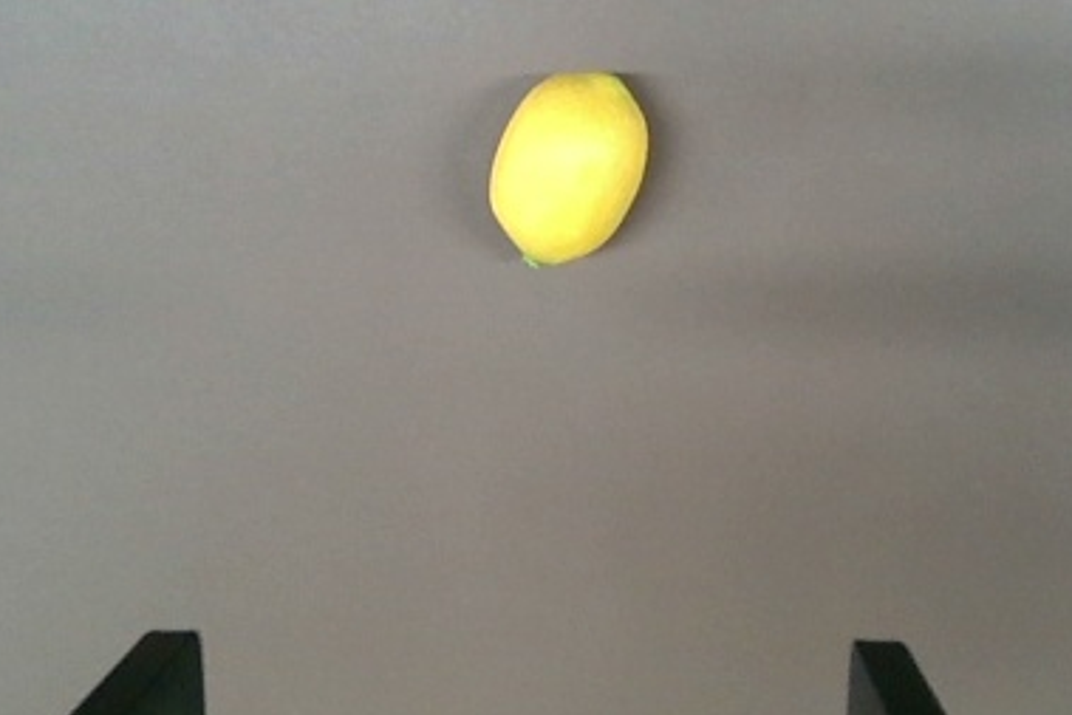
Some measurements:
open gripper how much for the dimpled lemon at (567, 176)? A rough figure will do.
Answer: It's about 6cm across.
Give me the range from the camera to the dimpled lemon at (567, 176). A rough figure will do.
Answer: Depth: 45cm.
